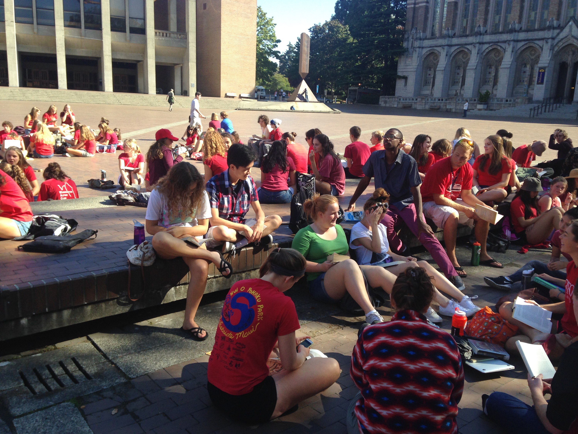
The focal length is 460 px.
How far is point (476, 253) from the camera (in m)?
6.477
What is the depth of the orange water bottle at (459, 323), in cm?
405.5
